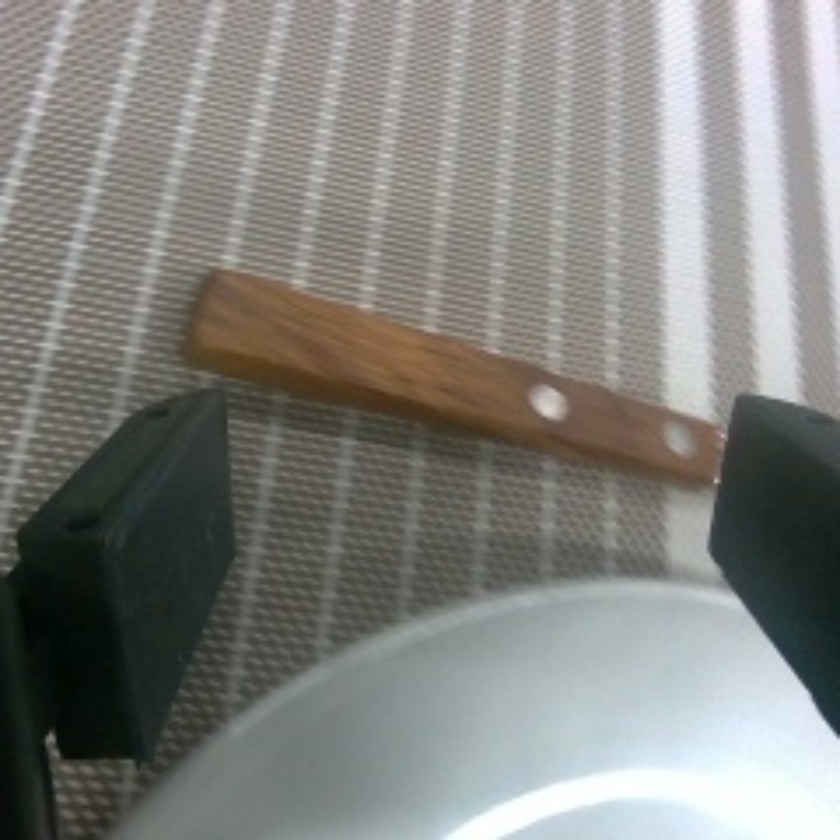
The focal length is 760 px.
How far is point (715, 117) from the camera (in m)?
0.18
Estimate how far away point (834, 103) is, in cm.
19.7
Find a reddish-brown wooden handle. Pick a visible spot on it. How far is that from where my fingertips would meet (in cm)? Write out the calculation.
Where the fingertips would meet: at (470, 470), depth ~ 11.4 cm
Reddish-brown wooden handle: at (285, 341), depth ~ 12.3 cm
Forward = object depth - fingertip depth = 12.3 - 11.4 = 0.9 cm
Right of the fingertips ~ -2.9 cm
Down from the fingertips ~ -2.0 cm
Distance = sqrt(forward**2 + right**2 + down**2) = sqrt(0.9**2 + (-2.9)**2 + (-2.0)**2) = 3.6 cm
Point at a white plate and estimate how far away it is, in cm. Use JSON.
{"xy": [589, 708], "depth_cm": 11.7}
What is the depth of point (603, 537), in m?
0.14
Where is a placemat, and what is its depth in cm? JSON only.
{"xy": [708, 201], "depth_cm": 17.3}
